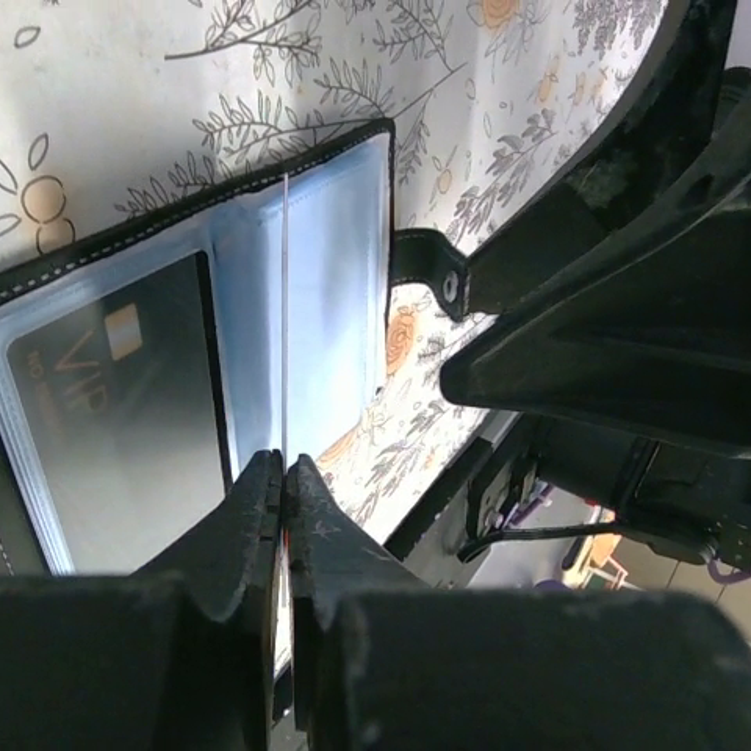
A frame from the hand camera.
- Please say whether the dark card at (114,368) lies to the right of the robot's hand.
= no
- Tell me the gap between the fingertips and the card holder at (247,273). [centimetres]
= 5.1
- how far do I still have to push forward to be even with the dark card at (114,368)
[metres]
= 0.016
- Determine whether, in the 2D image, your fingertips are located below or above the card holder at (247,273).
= below
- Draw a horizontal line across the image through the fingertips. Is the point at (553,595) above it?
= no
